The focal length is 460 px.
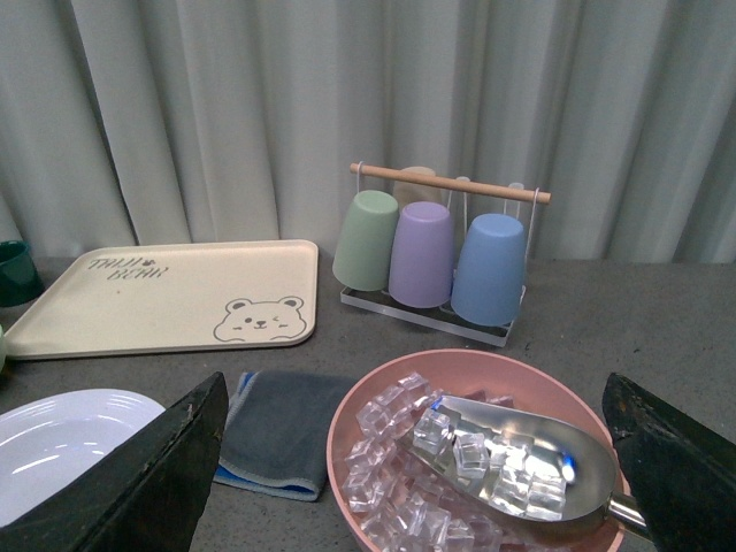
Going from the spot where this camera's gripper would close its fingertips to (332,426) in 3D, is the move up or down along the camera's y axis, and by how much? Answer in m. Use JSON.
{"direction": "down", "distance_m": 0.081}

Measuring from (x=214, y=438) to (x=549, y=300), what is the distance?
62.7cm

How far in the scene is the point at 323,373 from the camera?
1.723ft

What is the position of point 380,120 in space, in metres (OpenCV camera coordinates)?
(0.017, -0.235, 0.667)

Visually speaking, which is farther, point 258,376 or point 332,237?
point 332,237

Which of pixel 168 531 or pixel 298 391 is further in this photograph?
pixel 298 391

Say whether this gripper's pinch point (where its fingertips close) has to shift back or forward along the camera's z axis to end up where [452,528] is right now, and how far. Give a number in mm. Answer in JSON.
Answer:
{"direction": "forward", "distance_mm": 195}

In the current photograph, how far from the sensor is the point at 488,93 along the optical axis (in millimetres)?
669

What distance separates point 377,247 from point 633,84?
42.4 centimetres

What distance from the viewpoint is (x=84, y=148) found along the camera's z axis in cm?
66.0

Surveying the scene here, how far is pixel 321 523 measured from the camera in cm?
36.8

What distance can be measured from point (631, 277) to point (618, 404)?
2.312ft

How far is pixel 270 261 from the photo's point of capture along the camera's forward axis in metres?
0.738

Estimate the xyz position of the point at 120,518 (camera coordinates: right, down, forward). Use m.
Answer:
(-0.035, 0.033, 0.064)

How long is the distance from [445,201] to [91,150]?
51.8 cm

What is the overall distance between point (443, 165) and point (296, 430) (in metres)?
0.439

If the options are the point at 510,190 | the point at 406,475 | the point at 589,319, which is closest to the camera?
the point at 406,475

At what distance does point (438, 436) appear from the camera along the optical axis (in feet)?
1.118

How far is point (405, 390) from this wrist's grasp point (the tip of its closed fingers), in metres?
0.287

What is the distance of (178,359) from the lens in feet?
1.788

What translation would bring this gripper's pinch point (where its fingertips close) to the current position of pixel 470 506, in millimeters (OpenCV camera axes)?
(63, 133, 214)

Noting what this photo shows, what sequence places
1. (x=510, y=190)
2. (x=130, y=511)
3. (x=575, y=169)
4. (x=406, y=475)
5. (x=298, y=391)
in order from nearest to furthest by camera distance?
1. (x=130, y=511)
2. (x=406, y=475)
3. (x=298, y=391)
4. (x=510, y=190)
5. (x=575, y=169)

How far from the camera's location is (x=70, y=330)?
587 millimetres

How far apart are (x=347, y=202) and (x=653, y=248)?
0.504 meters

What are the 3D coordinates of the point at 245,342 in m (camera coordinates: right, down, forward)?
(-0.152, 0.075, 0.564)

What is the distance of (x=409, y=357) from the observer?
391 millimetres

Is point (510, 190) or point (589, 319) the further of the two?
point (589, 319)
